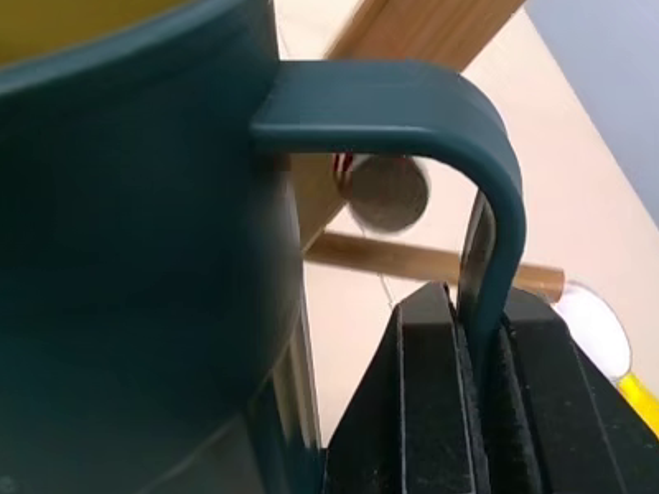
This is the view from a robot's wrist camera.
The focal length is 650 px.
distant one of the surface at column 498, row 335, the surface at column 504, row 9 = surface at column 504, row 9
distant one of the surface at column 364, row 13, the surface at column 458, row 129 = surface at column 364, row 13
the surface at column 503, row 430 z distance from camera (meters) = 0.067
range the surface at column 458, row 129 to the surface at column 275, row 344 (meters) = 0.031
